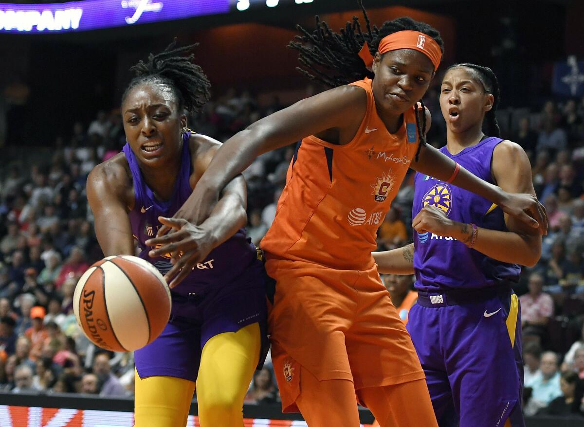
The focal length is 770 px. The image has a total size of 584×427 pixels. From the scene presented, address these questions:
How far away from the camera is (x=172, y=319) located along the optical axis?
313 cm

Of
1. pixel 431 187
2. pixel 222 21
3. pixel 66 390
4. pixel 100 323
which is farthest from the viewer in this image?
pixel 222 21

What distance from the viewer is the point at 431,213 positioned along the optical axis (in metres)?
3.32

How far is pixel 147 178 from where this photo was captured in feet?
10.2

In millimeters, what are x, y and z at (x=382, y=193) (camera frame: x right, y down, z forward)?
(376, -82, 3188)

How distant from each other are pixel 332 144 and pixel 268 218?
7.72 metres

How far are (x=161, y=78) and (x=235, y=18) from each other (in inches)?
400

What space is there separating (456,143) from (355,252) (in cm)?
105

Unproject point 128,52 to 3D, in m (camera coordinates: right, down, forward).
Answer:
(-3.86, -3.82, 18.20)

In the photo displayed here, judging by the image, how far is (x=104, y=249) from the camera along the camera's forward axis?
2936 mm

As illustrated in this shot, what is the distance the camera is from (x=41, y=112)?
1802 cm

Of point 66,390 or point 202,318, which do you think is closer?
point 202,318

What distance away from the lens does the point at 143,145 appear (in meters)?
3.04

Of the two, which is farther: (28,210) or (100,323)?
(28,210)

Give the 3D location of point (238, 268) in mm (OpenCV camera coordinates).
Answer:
(-221, 227, 3170)

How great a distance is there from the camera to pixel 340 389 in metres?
2.97

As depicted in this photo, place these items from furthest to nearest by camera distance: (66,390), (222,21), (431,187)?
1. (222,21)
2. (66,390)
3. (431,187)

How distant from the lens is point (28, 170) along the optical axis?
16.8 m

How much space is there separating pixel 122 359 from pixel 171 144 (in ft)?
21.1

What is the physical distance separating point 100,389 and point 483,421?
5.71 meters

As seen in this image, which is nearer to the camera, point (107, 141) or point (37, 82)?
point (107, 141)

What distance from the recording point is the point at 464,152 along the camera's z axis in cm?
384

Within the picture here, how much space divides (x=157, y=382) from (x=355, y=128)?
1.25m
